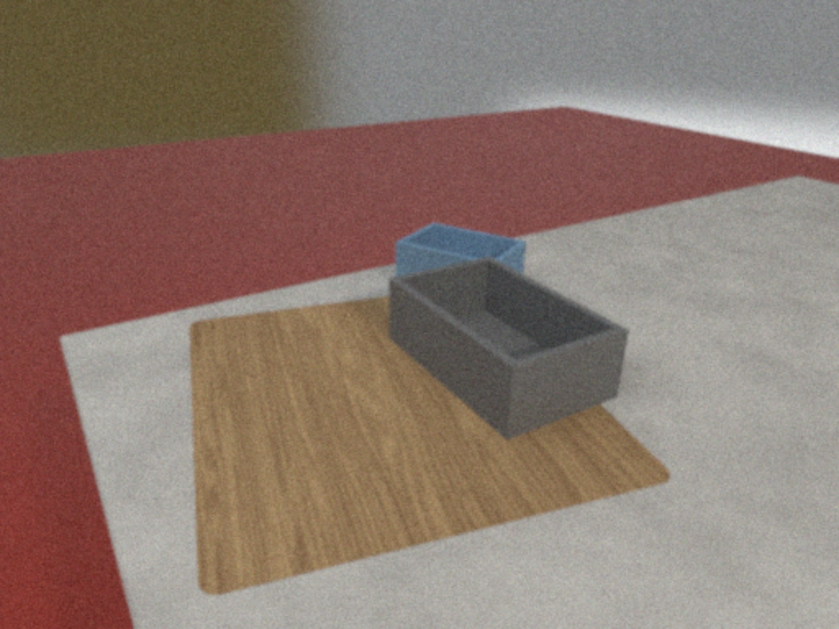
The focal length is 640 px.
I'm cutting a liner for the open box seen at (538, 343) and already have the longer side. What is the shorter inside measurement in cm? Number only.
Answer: 8.4
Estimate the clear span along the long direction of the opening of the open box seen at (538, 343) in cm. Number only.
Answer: 14.2
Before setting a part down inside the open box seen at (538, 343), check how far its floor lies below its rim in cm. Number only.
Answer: 4.7
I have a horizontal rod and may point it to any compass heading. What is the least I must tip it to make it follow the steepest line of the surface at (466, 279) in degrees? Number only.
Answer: 90
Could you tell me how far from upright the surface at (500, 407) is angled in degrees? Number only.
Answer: 0
